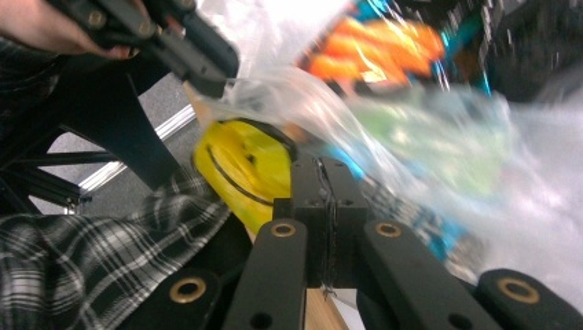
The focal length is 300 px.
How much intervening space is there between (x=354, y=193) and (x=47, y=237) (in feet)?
1.197

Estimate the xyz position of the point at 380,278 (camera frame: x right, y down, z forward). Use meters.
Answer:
(0.018, 0.023, 0.060)

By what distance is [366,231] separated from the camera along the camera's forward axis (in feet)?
0.234

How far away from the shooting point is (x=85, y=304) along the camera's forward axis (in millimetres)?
244

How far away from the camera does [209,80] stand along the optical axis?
0.156 metres

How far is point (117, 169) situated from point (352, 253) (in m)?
1.512

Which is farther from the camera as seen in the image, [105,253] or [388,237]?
[105,253]

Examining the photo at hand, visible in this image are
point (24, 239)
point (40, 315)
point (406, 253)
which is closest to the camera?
point (406, 253)

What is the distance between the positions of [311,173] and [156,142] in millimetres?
441

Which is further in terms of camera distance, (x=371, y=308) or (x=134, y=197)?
(x=134, y=197)

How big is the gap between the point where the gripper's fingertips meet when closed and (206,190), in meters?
0.290

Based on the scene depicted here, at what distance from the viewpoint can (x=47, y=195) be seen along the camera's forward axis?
1224mm

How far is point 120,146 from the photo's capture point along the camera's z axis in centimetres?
44.4

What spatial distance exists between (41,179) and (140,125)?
1.103 metres

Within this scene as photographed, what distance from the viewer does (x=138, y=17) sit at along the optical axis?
5.88 inches

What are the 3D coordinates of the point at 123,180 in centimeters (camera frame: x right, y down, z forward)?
(-74.2, 6.7, 131.8)

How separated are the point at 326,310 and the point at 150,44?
175 mm

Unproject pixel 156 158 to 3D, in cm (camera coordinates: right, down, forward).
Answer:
(-22.0, -1.1, 48.7)

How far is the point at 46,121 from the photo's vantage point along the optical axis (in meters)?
0.371

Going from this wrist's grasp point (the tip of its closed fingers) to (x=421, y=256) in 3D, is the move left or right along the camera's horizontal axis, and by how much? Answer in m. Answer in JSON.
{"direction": "right", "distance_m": 0.019}

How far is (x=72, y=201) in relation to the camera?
130.3cm

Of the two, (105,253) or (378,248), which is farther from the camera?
(105,253)

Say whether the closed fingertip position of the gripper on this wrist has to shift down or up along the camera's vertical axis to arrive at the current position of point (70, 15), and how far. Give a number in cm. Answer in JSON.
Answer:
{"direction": "up", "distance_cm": 8.6}

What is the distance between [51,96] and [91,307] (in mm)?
261

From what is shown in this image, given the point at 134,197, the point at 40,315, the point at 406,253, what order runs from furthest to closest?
the point at 134,197 → the point at 40,315 → the point at 406,253

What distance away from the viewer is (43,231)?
316 mm

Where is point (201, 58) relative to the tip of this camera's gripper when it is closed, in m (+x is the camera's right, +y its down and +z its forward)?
(-0.056, -0.065, 0.045)
